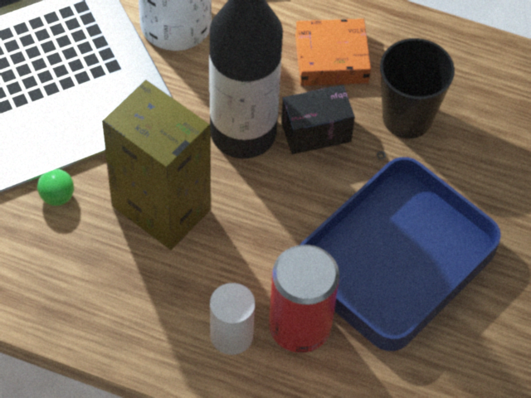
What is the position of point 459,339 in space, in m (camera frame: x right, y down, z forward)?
(0.204, 0.148, 1.542)

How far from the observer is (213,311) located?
146.6 cm

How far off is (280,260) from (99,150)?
298 mm

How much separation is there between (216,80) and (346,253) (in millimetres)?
234

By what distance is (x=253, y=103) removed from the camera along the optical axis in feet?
5.10

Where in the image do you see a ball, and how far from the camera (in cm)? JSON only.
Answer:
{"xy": [56, 187], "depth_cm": 157.9}

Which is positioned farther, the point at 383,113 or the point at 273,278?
the point at 383,113

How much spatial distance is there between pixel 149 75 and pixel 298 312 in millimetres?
390

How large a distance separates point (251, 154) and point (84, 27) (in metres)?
0.26

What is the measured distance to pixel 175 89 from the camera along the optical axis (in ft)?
5.56

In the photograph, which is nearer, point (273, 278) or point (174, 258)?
point (273, 278)

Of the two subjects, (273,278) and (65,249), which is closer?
(273,278)

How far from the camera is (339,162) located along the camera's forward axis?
1.65 metres

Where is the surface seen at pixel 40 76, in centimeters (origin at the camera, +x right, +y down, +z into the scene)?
(-25.9, -14.1, 168.2)

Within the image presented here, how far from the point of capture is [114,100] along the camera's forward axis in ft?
5.48

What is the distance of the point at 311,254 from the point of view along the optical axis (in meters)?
1.45

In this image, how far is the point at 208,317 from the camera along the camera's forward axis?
1.55 meters

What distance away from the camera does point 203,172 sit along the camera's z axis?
1.53 metres
